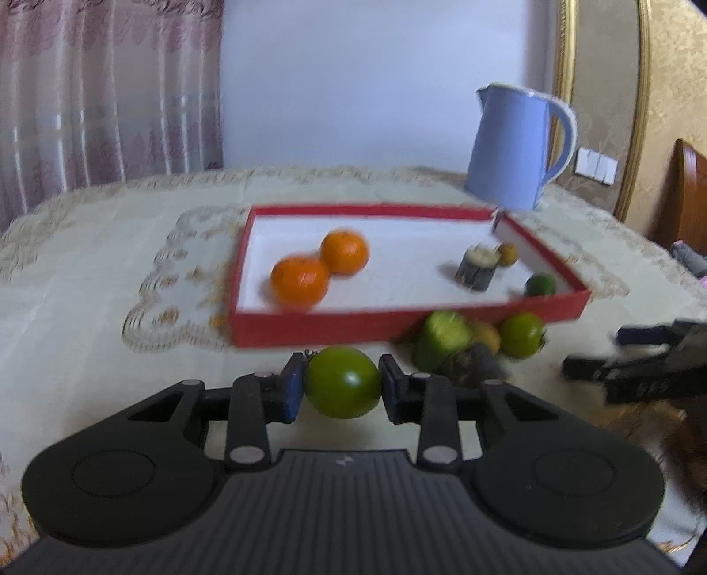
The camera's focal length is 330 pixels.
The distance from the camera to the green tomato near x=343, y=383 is 124 millimetres.
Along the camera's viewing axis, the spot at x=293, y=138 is 1160 millimetres out.
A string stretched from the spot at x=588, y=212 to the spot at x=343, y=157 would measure 857 millimetres.
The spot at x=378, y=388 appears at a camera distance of 130 millimetres.
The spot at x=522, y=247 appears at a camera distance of 353 millimetres.
